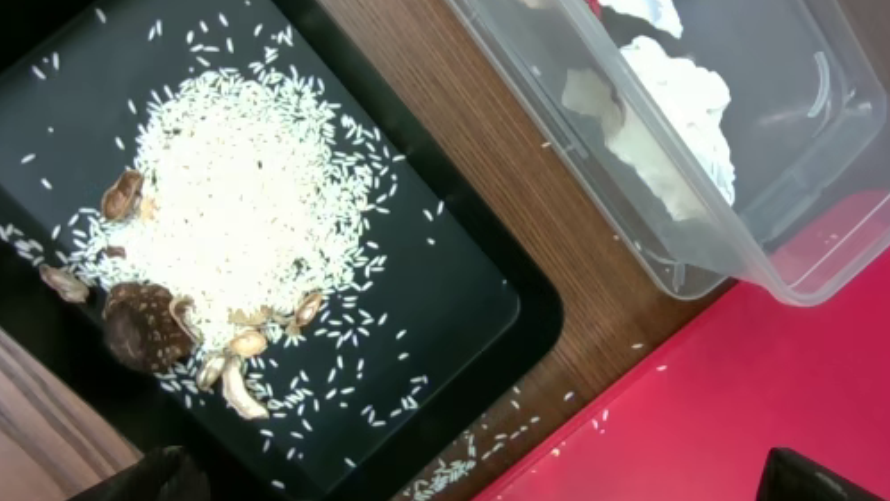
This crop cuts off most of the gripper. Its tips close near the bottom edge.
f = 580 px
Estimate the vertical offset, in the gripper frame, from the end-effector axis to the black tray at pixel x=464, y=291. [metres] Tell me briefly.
Move 0.075m down.
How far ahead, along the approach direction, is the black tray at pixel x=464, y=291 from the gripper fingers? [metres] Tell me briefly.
About 0.208m, forward only.
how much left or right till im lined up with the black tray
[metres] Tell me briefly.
For the black tray: 0.009m to the left.
